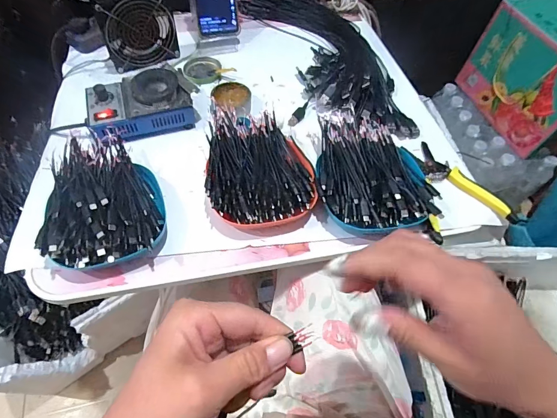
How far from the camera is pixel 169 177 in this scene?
1.542 ft

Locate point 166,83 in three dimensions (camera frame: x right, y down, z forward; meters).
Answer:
(-0.167, -0.186, 0.496)

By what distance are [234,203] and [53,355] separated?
652 mm

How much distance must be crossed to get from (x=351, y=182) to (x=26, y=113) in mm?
737

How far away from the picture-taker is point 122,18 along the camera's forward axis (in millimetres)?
532

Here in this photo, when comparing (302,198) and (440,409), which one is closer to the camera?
(302,198)

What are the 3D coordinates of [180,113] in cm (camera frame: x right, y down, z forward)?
(-14.7, -14.4, 50.3)

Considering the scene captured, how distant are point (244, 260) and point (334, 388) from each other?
0.18m

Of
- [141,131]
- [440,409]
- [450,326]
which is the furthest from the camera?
[440,409]

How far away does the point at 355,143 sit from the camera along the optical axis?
0.46 metres

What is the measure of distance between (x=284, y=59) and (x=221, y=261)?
1.350ft

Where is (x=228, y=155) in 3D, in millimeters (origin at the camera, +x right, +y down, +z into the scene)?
(-64, -68, 433)

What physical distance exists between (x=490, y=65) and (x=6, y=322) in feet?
4.26

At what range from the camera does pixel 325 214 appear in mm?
446

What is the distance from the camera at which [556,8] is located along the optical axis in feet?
2.71

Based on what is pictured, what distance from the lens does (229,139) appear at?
0.45 metres

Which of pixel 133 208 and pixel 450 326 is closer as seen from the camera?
pixel 450 326

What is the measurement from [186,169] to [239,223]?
0.433 ft

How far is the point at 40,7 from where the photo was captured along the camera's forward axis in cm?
60.0

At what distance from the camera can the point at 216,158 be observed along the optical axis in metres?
0.43

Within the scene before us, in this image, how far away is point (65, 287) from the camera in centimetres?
37.4

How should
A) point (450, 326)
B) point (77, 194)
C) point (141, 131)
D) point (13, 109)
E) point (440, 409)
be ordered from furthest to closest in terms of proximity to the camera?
1. point (13, 109)
2. point (440, 409)
3. point (141, 131)
4. point (77, 194)
5. point (450, 326)
